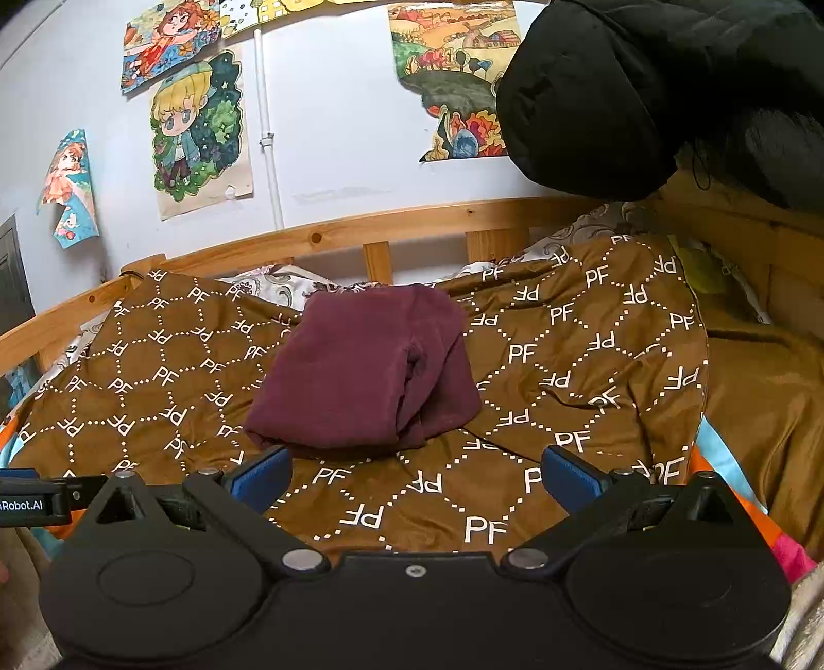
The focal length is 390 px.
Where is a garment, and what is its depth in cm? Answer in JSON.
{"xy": [361, 366], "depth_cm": 37.3}
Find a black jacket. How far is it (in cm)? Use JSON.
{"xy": [644, 88], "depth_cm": 30.2}
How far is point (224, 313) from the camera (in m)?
0.588
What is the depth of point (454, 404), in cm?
38.7
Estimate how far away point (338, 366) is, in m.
0.384
